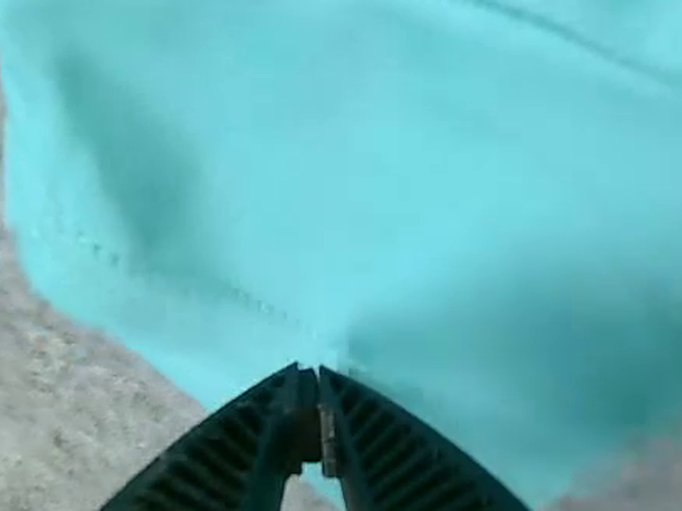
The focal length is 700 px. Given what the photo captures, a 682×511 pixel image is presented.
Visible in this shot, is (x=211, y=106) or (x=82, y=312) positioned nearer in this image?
(x=211, y=106)

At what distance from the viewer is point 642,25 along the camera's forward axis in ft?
0.337

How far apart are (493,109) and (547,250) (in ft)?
0.088

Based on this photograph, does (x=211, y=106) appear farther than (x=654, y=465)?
No

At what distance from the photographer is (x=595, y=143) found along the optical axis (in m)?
0.112

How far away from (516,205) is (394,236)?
2.2 centimetres

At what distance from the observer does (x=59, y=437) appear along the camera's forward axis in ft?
0.504

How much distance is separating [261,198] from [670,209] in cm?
6.8

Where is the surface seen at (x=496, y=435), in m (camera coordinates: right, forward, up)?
(0.031, 0.138, -0.036)

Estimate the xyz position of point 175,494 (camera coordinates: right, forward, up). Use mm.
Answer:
(-22, 95, -33)

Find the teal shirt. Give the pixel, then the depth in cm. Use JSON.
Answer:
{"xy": [467, 206], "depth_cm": 12.0}

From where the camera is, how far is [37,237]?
13.2 cm

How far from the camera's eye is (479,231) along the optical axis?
121 millimetres

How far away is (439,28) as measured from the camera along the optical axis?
10.7cm

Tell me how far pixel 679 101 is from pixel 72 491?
0.146 metres

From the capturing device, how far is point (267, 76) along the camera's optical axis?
114 millimetres

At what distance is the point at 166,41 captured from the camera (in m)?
0.113
